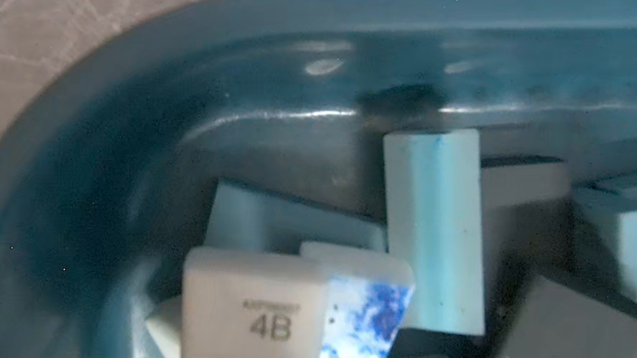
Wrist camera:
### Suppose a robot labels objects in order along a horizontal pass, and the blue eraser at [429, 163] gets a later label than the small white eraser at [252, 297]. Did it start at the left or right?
left

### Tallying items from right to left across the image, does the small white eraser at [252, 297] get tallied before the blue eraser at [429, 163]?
no

